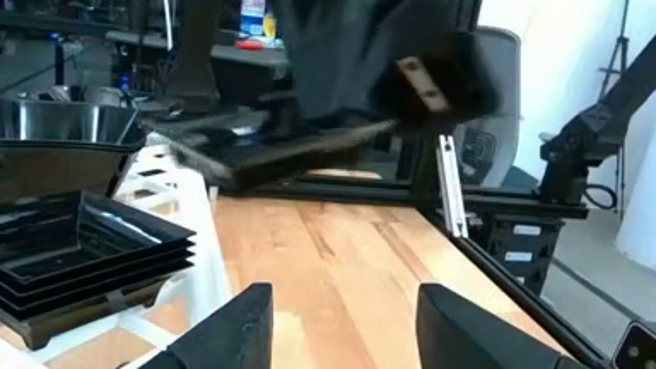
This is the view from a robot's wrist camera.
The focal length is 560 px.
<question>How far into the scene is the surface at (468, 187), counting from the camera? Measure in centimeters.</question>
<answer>89.1 centimeters</answer>
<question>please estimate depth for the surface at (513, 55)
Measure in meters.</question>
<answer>1.974 meters</answer>
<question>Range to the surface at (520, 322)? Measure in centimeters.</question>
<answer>52.9 centimeters</answer>
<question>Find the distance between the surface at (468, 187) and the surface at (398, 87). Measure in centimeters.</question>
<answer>64.5 centimeters</answer>
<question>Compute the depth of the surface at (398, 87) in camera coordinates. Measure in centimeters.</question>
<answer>27.6 centimeters</answer>
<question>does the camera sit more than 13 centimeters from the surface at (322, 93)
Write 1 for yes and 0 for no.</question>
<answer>1</answer>
